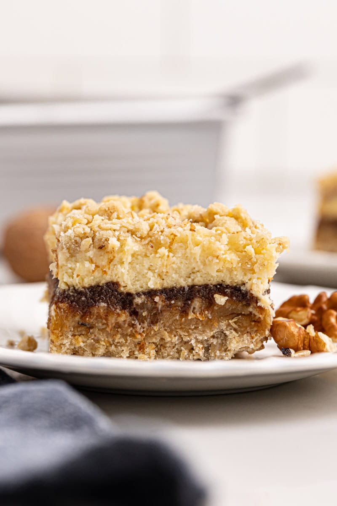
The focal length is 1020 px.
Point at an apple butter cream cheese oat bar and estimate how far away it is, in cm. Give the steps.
Pixel: (159, 278)
Endpoints: (51, 275), (268, 285)
Apparent size = √((268 − 51)² + (285 − 275)²) = 217 px
True size ≈ 5.6 cm
Distance from the camera = focal length × true size ÷ apparent size = 1020 × 5.6 ÷ 217 = 26.3 cm
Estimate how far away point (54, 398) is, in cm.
21.1
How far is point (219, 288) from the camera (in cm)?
26.4
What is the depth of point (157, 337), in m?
0.265
